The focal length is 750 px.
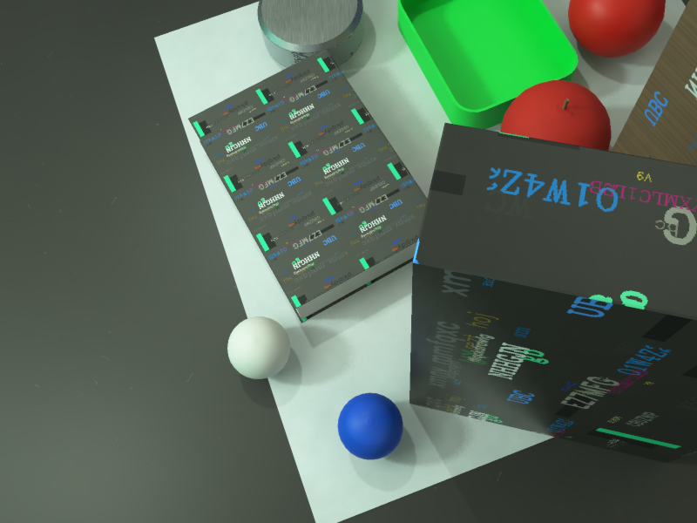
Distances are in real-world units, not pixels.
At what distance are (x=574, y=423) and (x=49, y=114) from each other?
0.473m

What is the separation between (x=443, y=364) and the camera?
38.8cm

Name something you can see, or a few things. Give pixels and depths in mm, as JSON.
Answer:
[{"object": "box", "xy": [558, 292], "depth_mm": 253}, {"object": "book", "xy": [314, 182], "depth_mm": 543}, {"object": "ball", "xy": [370, 426], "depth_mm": 471}]

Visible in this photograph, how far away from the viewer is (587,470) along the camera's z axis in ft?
1.621

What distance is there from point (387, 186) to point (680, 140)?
0.193m

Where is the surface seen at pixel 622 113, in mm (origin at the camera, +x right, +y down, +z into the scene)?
(213, -115, 584)

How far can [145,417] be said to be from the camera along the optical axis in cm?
52.8

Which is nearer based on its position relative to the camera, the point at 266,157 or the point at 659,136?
the point at 659,136

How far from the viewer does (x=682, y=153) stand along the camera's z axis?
17.69 inches

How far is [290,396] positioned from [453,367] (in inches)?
6.72

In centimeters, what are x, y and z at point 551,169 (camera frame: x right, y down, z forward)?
(7.2, -3.3, 26.8)

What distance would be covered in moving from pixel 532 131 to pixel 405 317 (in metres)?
0.156

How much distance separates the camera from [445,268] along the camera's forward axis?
0.258m

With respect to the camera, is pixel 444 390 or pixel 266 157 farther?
pixel 266 157

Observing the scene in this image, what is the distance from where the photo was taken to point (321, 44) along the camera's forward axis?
58.6 cm

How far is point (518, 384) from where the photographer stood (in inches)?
15.31

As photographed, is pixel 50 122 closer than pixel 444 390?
No

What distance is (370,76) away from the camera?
2.010 feet
